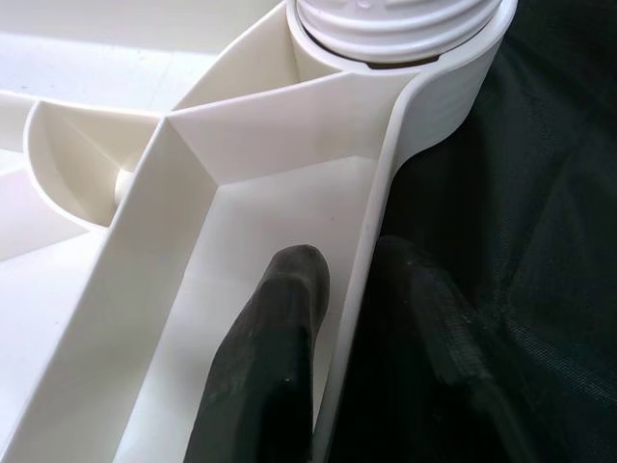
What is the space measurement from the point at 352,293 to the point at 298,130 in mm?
62

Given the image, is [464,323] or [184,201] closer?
[464,323]

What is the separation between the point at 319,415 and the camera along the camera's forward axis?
0.067 meters

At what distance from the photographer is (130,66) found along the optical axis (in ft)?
0.607

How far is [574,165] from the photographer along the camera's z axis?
115 mm

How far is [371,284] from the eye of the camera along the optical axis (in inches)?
3.19

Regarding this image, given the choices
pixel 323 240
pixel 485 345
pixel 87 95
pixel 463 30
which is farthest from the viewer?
pixel 87 95

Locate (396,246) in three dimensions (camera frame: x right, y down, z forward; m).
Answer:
(0.017, 0.003, 0.080)

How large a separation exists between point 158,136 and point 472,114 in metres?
0.100

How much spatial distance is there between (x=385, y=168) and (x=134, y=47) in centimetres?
16.1

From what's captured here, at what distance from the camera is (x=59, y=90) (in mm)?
186

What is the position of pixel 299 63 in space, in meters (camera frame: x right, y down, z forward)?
(-0.004, -0.050, 0.115)

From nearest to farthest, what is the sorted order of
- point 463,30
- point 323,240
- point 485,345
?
1. point 485,345
2. point 463,30
3. point 323,240

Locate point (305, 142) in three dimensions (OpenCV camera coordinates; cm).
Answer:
(-0.3, -2.8, 12.3)

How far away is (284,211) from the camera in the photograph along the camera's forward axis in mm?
130

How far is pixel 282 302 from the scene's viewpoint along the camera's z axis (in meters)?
0.067

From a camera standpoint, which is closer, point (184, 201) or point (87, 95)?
point (184, 201)

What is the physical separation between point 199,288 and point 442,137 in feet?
0.303

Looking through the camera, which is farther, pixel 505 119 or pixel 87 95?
pixel 87 95

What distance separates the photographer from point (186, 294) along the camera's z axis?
128 millimetres

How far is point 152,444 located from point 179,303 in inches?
1.60

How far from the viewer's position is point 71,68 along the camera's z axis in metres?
0.192

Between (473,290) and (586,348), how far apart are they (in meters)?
0.027
